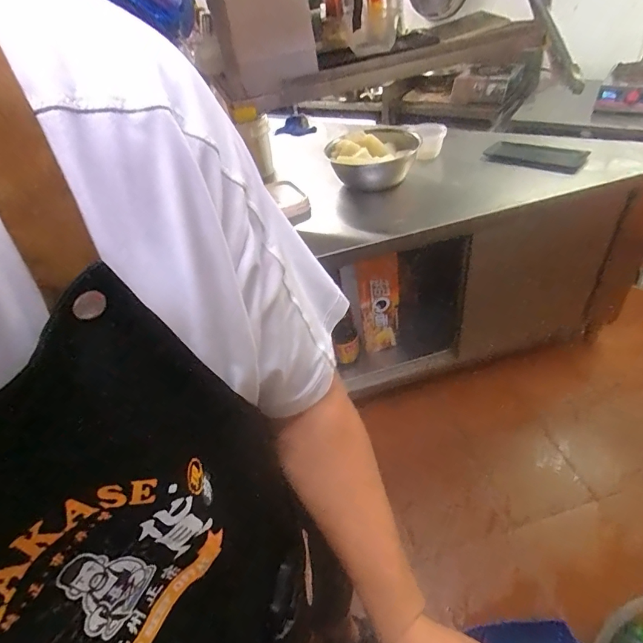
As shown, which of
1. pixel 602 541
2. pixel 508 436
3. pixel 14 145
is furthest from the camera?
pixel 508 436

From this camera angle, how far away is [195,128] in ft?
0.659

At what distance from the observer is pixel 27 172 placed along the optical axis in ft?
0.550

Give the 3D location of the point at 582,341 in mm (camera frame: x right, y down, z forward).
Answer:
(1129, 88, 1781)

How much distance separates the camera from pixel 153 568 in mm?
250

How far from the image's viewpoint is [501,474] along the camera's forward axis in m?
1.393

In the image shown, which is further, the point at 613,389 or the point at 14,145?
the point at 613,389

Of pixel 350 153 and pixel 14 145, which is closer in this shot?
pixel 14 145

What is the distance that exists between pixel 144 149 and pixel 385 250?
118.2cm

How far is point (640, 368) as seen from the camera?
1648 mm

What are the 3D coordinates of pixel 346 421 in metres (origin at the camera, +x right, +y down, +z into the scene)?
(0.023, 0.092, 0.382)

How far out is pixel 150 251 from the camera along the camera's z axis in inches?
7.99

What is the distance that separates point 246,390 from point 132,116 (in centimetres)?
17.4

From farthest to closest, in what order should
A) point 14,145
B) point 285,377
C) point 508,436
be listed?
point 508,436, point 285,377, point 14,145

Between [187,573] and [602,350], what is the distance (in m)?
1.938

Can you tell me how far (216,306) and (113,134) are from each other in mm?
95

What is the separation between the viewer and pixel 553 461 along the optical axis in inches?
56.60

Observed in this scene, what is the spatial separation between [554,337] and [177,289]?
5.424 feet

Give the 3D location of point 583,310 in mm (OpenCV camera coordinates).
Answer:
(925, -39, 1453)

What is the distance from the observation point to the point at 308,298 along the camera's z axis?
1.202ft

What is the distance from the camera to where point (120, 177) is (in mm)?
187

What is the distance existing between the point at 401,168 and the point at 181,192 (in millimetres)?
1218

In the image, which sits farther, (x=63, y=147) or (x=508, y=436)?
(x=508, y=436)
